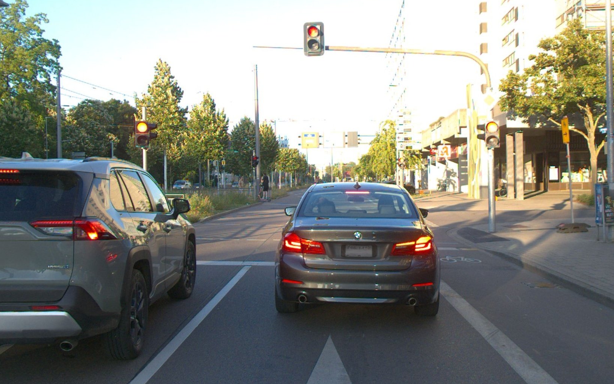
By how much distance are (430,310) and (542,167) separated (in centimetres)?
4910

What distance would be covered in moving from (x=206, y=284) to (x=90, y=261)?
4.62 meters

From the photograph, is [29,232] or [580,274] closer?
[29,232]

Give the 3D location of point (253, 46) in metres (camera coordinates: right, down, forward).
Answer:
(-1.63, -4.23, 18.49)

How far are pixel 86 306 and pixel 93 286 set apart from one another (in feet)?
0.49

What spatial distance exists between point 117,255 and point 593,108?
117 ft

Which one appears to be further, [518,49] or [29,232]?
[518,49]

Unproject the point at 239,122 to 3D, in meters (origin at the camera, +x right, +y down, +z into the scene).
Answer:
(-5.96, -5.83, 53.60)

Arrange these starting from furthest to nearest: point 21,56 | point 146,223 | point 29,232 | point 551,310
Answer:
point 21,56, point 551,310, point 146,223, point 29,232

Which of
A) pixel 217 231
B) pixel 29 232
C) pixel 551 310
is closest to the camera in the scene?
pixel 29 232

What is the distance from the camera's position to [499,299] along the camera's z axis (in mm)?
7860

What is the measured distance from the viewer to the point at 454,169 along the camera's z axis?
63515 millimetres

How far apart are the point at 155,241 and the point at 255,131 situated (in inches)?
1902

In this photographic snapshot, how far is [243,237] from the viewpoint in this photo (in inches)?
631

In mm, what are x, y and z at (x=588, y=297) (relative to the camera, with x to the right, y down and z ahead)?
(3762, 1344, 8119)

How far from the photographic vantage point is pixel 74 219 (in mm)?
4342

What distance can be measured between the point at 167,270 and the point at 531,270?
6.71m

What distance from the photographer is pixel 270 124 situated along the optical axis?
64381mm

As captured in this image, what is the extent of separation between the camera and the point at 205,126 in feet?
118

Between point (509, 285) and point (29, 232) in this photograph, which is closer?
point (29, 232)

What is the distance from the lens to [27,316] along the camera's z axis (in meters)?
4.21

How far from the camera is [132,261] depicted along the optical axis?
16.6ft

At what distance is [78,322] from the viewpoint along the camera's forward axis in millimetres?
4404
